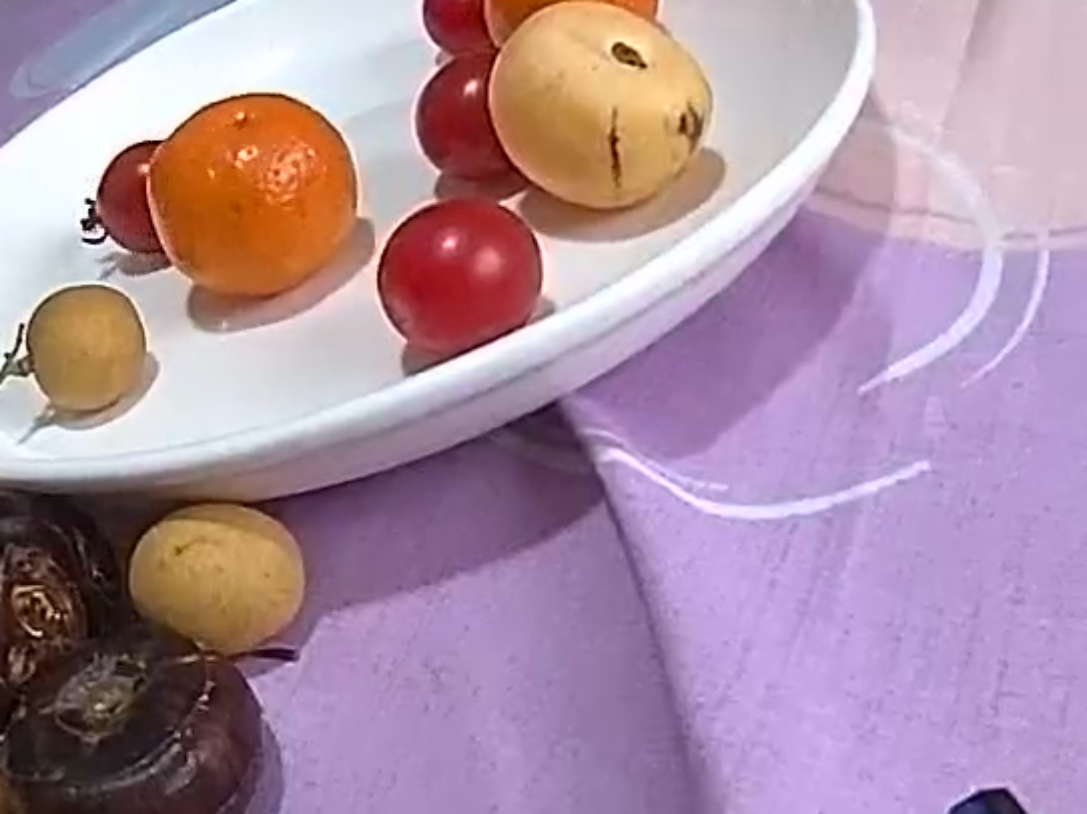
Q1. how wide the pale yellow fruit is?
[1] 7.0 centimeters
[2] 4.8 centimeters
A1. 2

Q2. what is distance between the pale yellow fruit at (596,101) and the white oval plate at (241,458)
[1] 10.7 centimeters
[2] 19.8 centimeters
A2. 1

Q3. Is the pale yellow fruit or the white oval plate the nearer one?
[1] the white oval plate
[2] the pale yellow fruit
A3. 1

